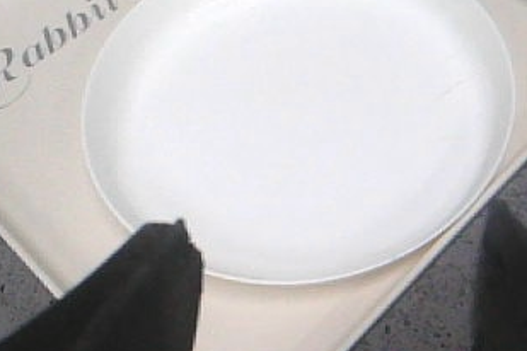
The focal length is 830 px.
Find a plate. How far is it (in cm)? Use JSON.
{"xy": [304, 99], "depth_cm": 37.3}
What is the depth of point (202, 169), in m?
0.353
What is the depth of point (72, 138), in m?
0.370
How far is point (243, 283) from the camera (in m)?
0.323
